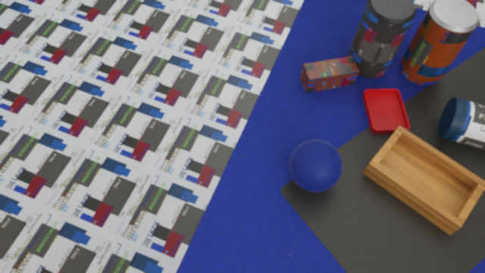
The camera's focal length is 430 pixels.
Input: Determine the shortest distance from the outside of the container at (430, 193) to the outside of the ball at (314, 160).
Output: 4 cm
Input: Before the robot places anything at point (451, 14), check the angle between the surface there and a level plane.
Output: 0 deg
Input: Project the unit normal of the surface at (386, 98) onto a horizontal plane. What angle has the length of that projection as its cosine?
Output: 90 deg
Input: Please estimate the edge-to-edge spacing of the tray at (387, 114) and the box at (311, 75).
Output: 2 cm
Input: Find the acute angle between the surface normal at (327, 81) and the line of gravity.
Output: 90 deg
